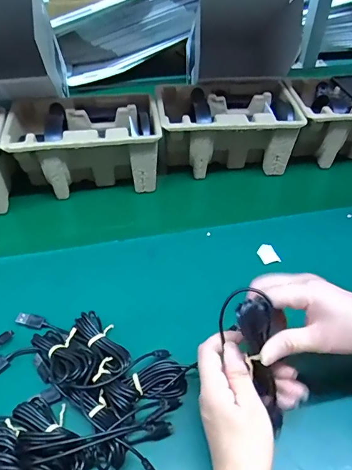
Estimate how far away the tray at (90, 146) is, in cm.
61.6
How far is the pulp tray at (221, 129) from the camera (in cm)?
66.0
